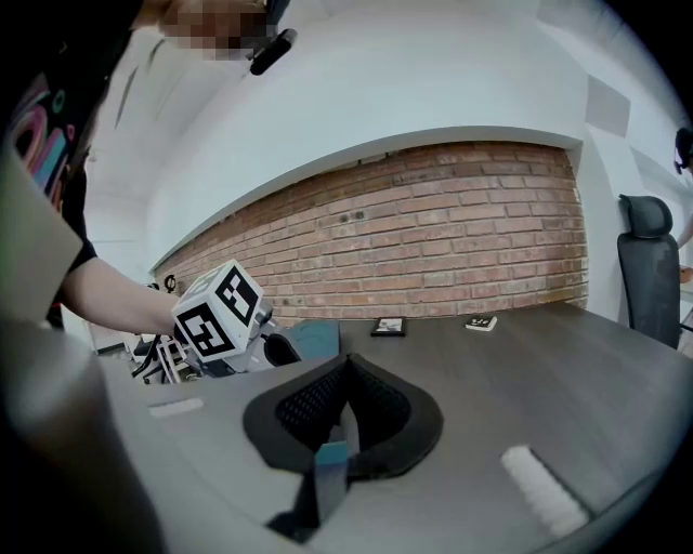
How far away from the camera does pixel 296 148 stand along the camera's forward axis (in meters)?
0.558

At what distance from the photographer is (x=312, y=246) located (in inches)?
28.71

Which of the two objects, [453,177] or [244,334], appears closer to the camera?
[244,334]

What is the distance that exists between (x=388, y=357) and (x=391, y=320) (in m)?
0.223

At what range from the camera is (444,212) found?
1.727ft

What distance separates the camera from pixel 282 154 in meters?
0.584

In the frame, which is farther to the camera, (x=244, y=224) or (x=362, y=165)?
(x=244, y=224)

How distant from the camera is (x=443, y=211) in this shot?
1.730ft

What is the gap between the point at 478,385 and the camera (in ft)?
0.708

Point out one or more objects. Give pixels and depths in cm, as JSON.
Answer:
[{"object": "brick wall", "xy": [455, 233], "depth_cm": 52.0}]

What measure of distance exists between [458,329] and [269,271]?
896 millimetres

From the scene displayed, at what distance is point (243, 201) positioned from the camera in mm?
747

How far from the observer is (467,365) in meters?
0.279

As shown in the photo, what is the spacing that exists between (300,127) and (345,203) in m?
0.402

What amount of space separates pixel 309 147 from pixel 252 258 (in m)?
0.668

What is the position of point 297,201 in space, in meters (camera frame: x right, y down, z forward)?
(-0.252, -0.354, 0.737)

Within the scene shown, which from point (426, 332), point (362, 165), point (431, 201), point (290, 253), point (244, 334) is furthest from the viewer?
point (290, 253)

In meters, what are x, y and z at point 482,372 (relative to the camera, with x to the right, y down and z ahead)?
(0.267, 0.198, 0.242)
